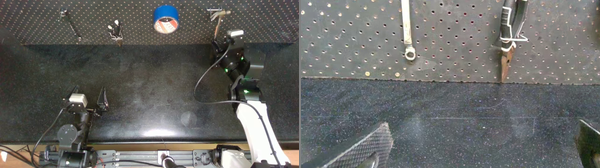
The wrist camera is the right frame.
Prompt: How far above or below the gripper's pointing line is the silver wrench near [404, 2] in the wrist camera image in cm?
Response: up 2.4

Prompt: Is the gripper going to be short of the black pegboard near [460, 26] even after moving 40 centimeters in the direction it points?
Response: no

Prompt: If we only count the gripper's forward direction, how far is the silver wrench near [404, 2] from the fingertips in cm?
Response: 22.6

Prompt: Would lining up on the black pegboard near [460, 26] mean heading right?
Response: no

